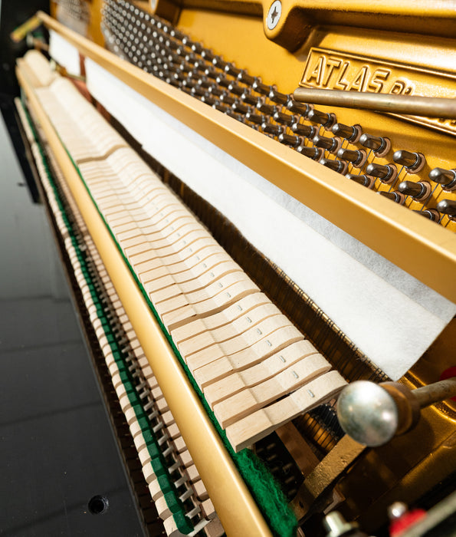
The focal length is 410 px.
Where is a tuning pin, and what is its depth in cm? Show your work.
Pixel: (409, 160)
Edge pixels: (393, 155), (423, 165)
Size in pixels = sqrt((423 - 393)^2 + (165 - 155)^2) = 32 px
Real size ≈ 2.0 cm
Distance = focal length * real size / size in pixels = 410 * 2.0 / 32 = 25.6 cm
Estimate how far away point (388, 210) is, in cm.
21.1
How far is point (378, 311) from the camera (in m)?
0.25
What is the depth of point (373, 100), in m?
0.23
